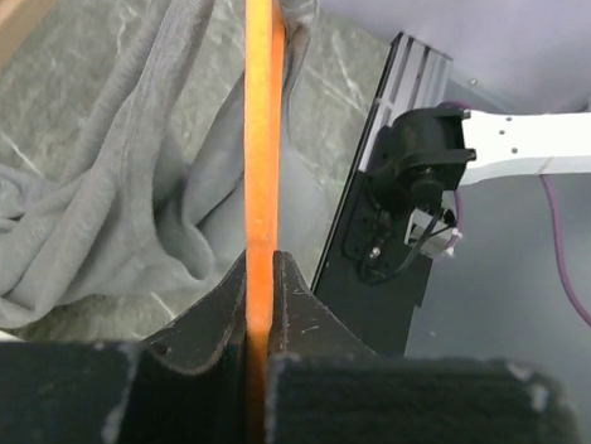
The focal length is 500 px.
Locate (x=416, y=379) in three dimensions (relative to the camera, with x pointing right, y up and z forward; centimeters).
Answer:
(0.8, -1.0, 3.3)

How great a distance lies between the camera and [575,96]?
744mm

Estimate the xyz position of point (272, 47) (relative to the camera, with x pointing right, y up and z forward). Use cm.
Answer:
(-0.5, 3.6, 10.0)

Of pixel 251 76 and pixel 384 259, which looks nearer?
pixel 251 76

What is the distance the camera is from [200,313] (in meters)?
0.094

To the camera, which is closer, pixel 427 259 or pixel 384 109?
pixel 427 259

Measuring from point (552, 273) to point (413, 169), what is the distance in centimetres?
31.9

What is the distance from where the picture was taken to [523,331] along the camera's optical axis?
0.616 meters

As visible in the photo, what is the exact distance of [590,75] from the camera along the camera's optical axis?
706 mm

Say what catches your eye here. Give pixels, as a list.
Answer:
- orange hanger (261, 86)

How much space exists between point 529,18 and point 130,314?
0.633 m

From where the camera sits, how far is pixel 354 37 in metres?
0.709

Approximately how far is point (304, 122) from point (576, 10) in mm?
392

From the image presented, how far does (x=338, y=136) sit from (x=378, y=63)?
158mm

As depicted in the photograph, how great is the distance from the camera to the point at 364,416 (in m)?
0.031

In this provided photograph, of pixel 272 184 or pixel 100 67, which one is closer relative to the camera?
pixel 272 184

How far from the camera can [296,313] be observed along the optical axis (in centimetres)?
9.5

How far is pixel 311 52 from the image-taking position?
666 millimetres
